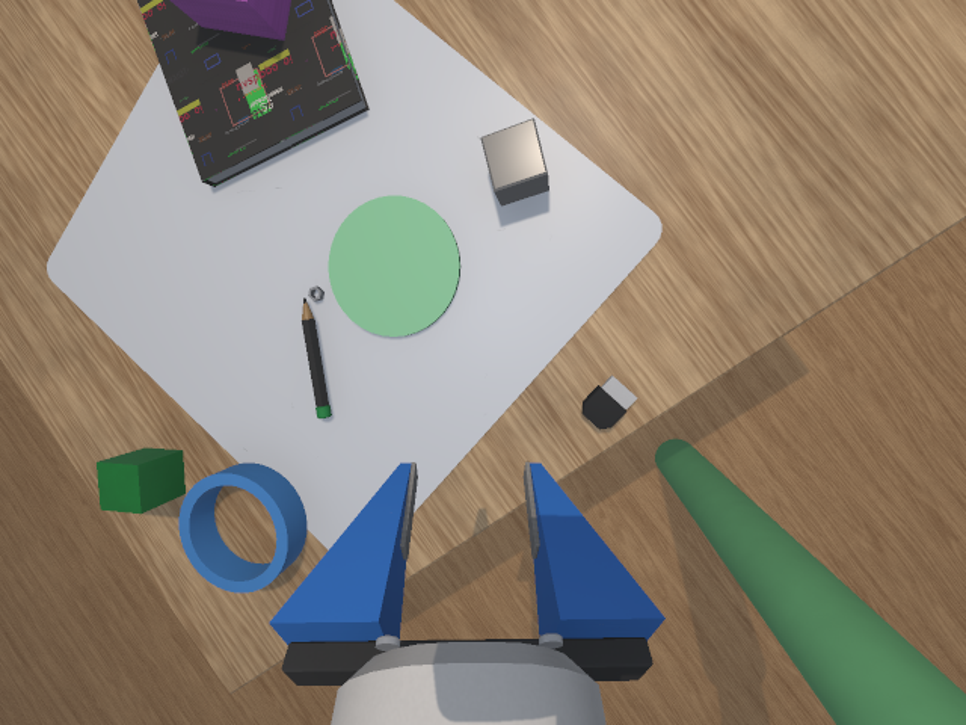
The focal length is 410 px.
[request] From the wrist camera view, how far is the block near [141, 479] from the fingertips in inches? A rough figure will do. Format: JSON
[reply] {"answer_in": 12}
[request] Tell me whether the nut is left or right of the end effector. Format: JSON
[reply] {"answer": "left"}
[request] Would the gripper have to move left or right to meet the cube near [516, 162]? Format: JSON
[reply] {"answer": "right"}
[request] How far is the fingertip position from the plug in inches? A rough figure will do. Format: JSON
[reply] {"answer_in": 6}
